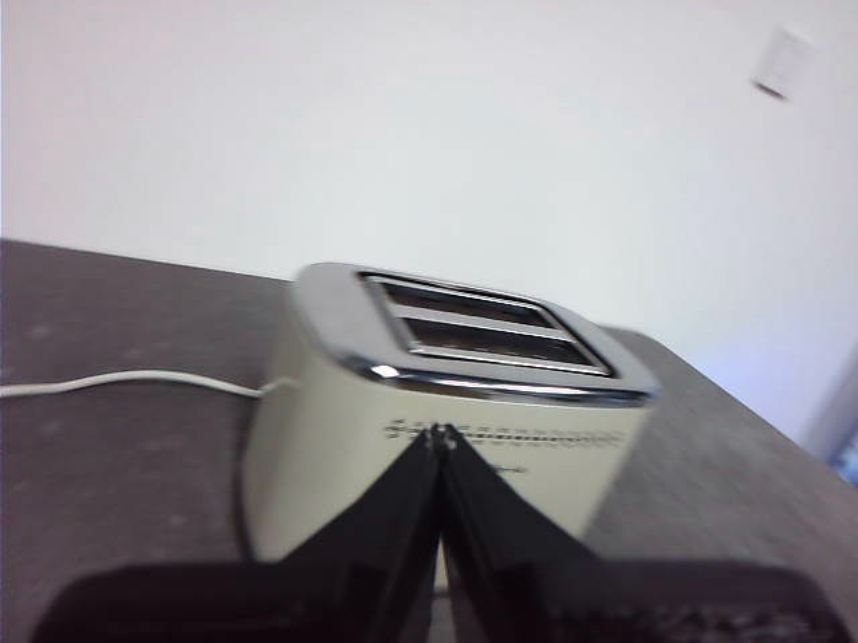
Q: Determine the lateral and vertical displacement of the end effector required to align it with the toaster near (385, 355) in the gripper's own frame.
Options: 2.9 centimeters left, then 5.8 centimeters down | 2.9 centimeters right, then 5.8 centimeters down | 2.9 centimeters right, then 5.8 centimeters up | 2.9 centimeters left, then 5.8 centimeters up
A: 2.9 centimeters left, then 5.8 centimeters down
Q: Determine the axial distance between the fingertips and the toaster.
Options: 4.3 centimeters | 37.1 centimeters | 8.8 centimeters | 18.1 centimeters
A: 18.1 centimeters
